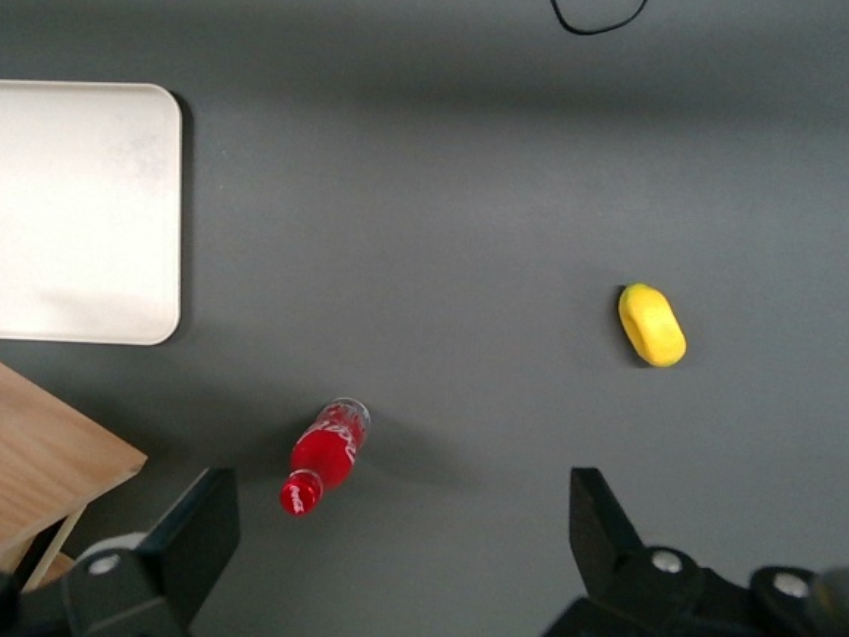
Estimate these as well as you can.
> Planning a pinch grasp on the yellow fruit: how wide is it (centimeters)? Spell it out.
Five centimetres
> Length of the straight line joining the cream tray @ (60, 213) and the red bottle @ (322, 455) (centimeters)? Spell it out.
Forty centimetres
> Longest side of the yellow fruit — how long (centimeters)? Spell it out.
Nine centimetres
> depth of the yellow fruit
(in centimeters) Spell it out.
Fifty-four centimetres
